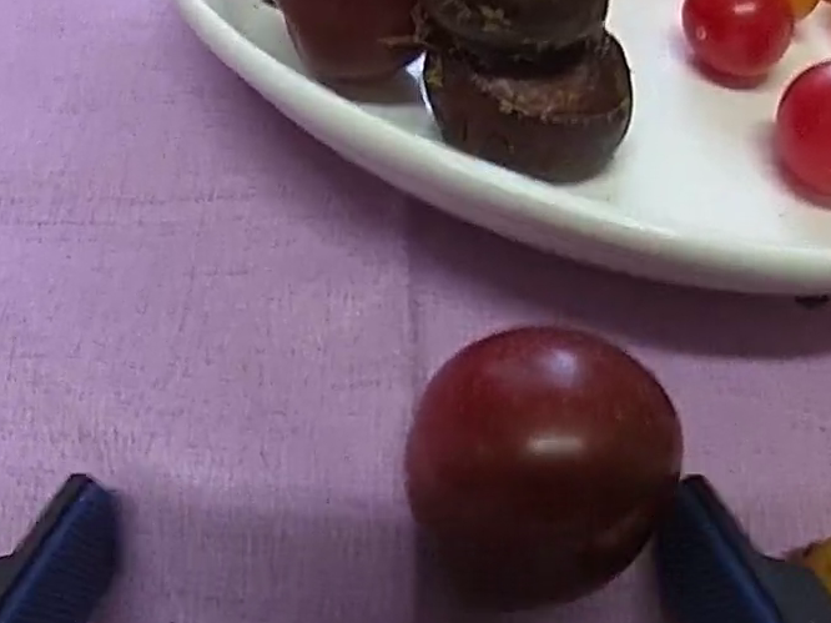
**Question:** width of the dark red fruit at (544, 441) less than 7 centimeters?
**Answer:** yes

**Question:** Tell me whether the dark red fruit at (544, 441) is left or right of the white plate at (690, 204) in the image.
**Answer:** left

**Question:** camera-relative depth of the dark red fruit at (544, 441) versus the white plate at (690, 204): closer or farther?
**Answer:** closer

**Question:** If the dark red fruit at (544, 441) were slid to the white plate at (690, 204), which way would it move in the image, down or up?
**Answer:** up

